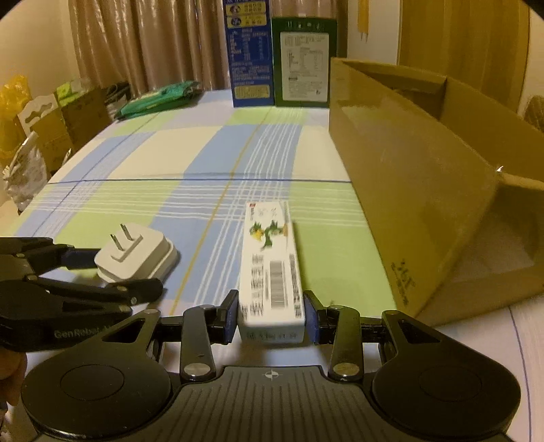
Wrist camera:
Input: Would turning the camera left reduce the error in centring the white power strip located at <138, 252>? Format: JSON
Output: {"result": "yes"}
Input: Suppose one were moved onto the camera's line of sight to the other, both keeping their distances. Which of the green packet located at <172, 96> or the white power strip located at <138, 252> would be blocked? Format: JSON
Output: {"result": "the green packet"}
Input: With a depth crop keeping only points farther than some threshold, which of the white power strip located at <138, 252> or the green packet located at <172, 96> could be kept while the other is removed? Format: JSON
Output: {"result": "the green packet"}
